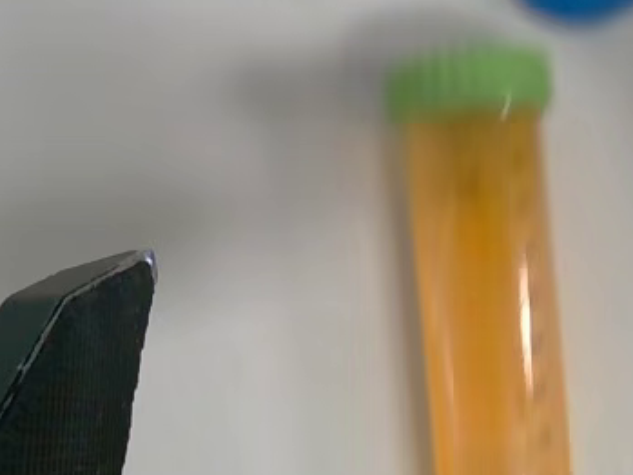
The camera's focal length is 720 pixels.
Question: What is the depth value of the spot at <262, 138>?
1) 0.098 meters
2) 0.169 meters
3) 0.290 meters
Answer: 2

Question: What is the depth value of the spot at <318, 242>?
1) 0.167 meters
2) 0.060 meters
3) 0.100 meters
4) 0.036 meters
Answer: 1

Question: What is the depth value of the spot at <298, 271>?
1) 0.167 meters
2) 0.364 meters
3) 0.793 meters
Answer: 1

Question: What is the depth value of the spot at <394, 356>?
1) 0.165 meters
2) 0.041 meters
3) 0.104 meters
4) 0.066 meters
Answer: 1

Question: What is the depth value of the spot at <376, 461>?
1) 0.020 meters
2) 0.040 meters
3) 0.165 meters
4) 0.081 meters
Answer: 3

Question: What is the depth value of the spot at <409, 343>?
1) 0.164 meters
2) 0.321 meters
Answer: 1

